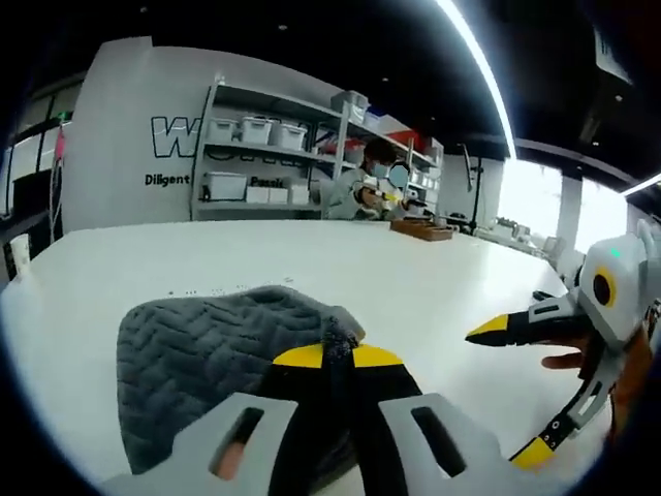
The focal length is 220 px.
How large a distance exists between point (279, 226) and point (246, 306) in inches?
26.64

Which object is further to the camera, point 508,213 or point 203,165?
point 508,213

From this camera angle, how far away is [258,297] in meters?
0.187

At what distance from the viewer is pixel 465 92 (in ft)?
7.749

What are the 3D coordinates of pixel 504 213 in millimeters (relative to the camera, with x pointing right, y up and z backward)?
(4268, 861, -4257)

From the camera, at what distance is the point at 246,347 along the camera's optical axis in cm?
13.4

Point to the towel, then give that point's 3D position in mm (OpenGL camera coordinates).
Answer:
(196, 346), at (-94, -67, -116)

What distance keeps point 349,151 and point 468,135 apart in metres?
3.417

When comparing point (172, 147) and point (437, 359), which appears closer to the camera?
point (437, 359)

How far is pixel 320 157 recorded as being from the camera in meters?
2.273

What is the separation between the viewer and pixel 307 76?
2.398 m

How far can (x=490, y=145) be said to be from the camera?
13.066 feet

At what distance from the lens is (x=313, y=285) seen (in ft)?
1.224

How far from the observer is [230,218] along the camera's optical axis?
7.510 feet

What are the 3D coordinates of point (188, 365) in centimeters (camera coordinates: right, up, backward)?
(-9.4, -7.5, -10.2)

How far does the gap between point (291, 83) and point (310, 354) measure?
10.516 feet

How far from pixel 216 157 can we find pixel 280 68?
4.875 feet

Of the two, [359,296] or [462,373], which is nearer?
[462,373]
